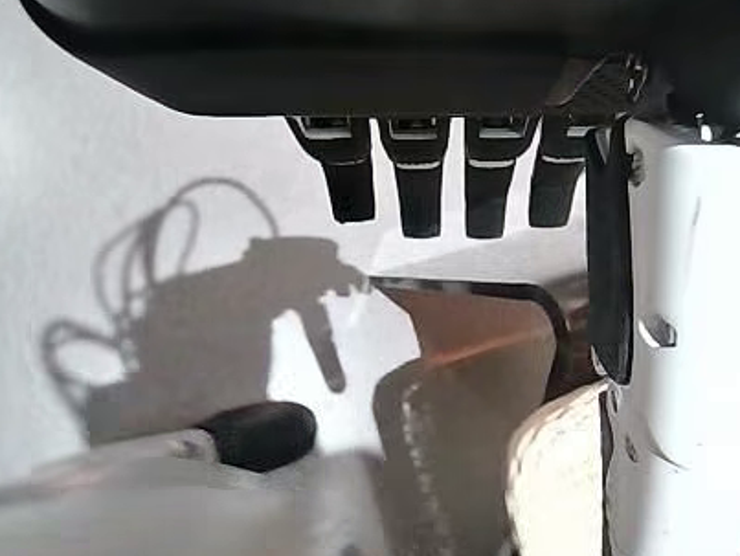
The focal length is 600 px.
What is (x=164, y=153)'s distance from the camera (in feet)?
1.975

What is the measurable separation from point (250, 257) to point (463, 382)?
0.819 ft

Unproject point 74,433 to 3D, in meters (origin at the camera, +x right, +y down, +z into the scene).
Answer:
(-0.250, 0.134, 0.555)

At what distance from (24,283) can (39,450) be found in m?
0.143

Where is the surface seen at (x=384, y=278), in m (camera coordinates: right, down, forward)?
(0.016, 0.000, 0.616)

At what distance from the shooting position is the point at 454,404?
61.4 centimetres

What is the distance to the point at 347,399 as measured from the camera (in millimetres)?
596

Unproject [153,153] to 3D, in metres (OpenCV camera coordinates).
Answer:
(-0.202, -0.118, 0.600)

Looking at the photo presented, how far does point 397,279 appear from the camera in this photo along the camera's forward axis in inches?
23.42

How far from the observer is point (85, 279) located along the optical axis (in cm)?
57.3

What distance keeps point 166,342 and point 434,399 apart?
0.261m

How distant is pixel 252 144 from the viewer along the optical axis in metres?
0.618

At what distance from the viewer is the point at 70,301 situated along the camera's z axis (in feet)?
1.866

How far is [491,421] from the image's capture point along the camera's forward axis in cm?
61.9

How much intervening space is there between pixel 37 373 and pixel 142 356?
0.265ft

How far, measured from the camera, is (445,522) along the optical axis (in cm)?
60.4

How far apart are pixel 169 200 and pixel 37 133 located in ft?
0.407

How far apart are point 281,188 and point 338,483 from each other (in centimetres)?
29.7
